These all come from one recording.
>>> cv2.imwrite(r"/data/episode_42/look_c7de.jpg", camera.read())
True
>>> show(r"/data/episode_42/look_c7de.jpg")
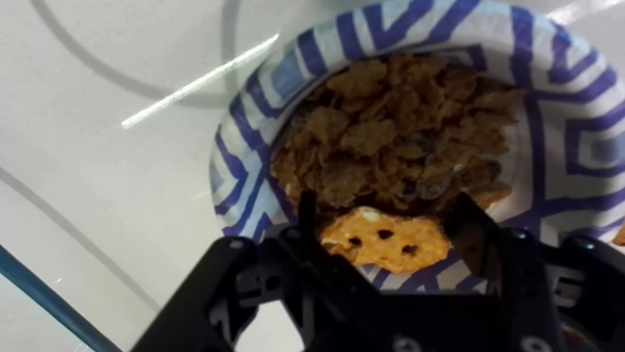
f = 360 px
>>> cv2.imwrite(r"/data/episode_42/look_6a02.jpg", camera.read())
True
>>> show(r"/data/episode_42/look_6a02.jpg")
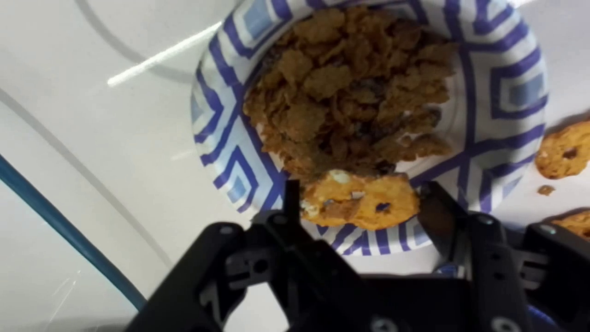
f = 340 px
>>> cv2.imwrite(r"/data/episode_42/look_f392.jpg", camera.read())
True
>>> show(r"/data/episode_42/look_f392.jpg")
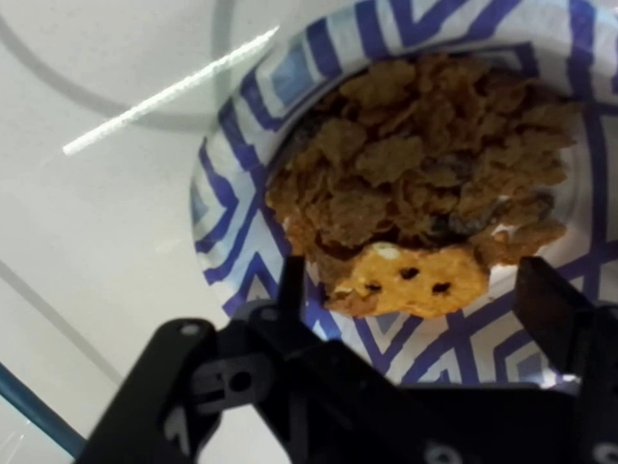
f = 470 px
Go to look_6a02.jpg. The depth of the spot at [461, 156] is 0.171 m.
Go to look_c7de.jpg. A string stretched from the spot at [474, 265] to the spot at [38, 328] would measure 0.329 m.
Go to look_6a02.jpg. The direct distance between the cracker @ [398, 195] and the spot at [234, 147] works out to 0.080 m.
